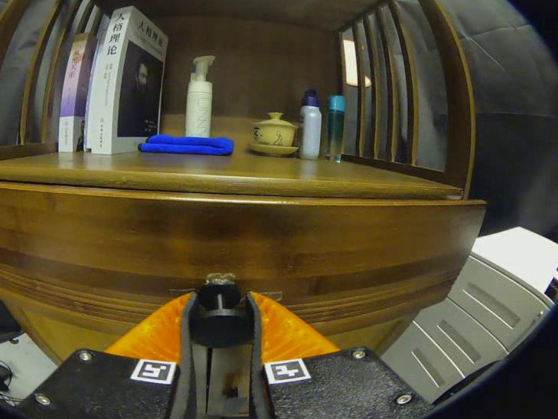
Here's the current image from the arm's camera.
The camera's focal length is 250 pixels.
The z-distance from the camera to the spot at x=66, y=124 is 243mm.
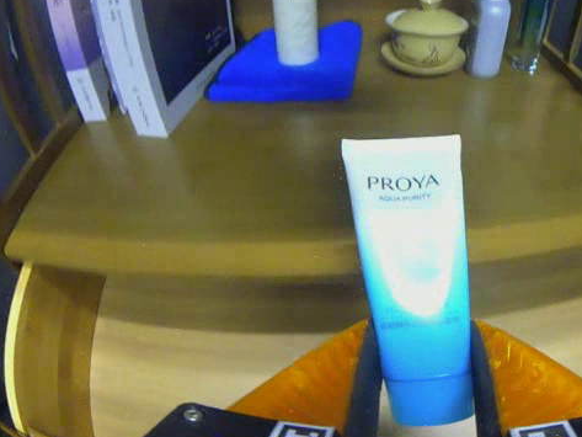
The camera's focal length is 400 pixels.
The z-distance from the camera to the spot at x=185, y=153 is 309mm.
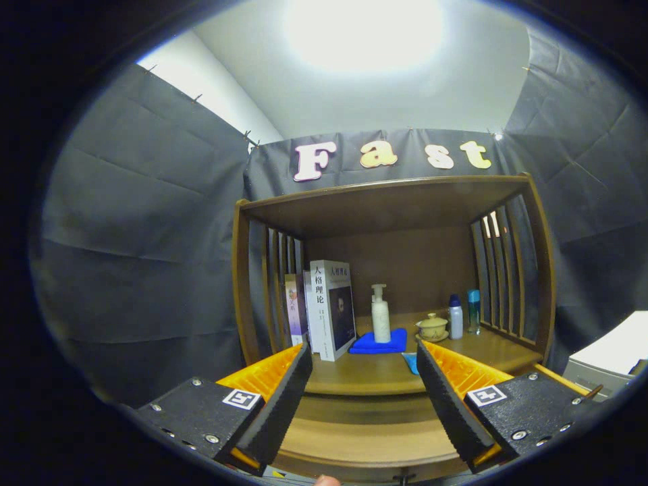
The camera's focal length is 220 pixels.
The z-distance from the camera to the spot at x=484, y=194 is 307mm.
